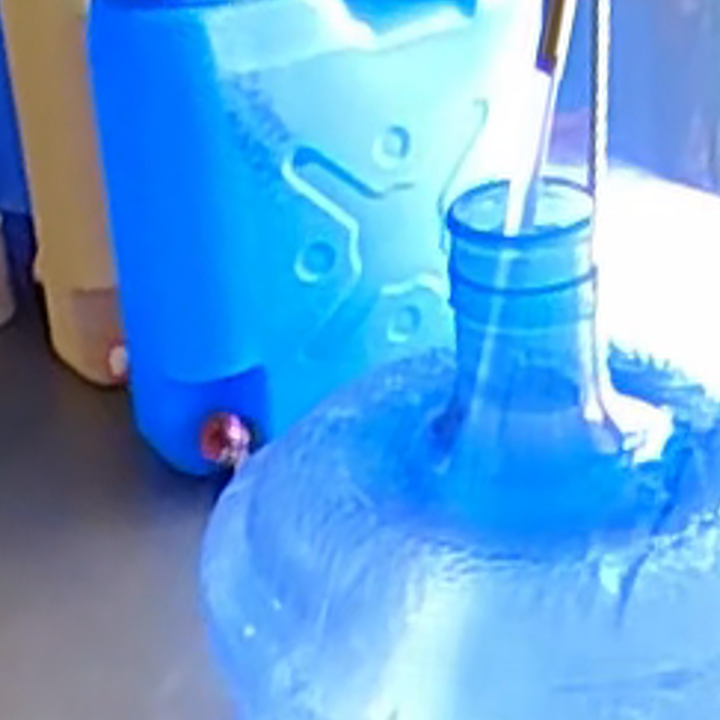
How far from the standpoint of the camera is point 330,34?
3.899 ft

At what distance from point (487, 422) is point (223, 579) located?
0.122 m

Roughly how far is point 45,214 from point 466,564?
928 millimetres

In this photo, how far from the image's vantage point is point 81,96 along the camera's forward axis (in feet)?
4.388

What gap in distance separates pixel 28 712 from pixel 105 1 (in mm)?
493

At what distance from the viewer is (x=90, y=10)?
49.33 inches

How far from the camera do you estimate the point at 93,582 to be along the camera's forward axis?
128.9cm

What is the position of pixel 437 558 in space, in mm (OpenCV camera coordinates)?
(26, 68, 601)

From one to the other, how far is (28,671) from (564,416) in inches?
27.31

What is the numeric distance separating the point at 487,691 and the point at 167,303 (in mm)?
784

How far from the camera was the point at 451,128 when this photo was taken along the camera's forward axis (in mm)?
1255

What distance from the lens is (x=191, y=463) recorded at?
1340 mm

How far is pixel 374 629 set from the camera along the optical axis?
23.71 inches

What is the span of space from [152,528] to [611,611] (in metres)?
0.770

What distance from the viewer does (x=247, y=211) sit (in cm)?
121.6

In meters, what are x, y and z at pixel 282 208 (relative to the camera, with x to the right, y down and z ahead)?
(-0.053, -0.104, 1.207)

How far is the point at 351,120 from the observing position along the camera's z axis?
1.215 meters

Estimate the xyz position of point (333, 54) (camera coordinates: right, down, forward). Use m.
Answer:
(-0.018, -0.206, 1.192)
